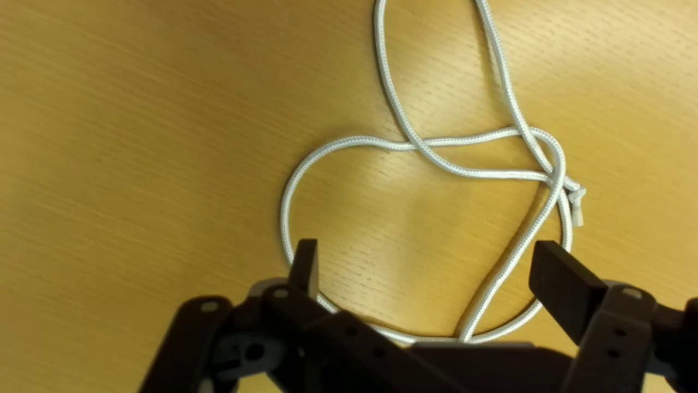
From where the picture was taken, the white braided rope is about 29 centimeters away.
